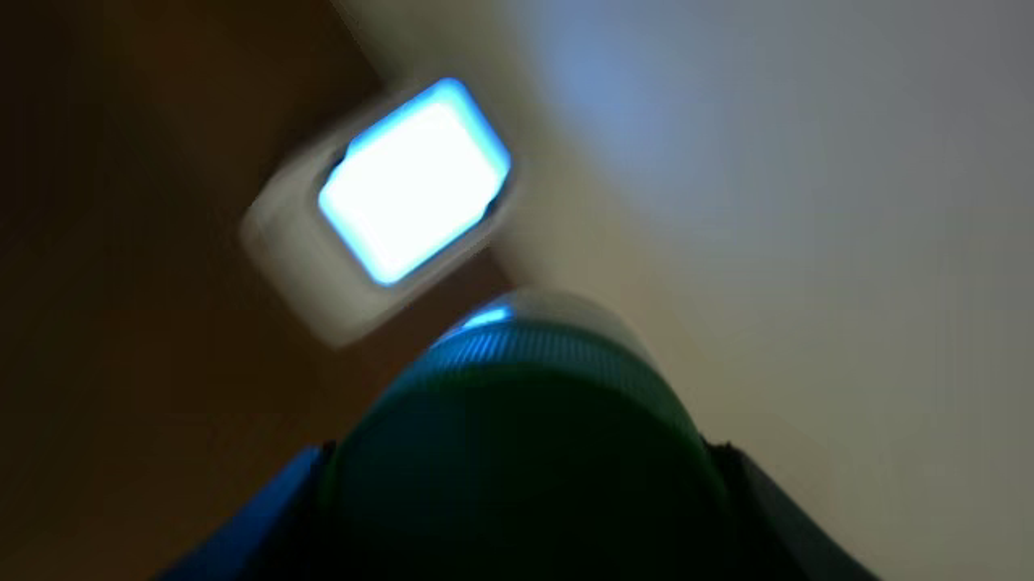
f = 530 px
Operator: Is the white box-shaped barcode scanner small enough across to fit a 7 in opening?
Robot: Yes.
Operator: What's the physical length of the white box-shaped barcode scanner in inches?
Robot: 6.3
